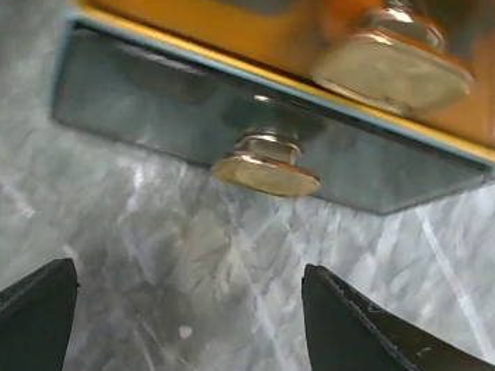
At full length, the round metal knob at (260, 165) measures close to 3.3 centimeters.
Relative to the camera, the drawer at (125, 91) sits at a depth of 18.5 centimeters.
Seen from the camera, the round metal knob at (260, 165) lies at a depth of 19.3 centimeters.
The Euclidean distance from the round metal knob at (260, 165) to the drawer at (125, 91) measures 5.3 centimeters.
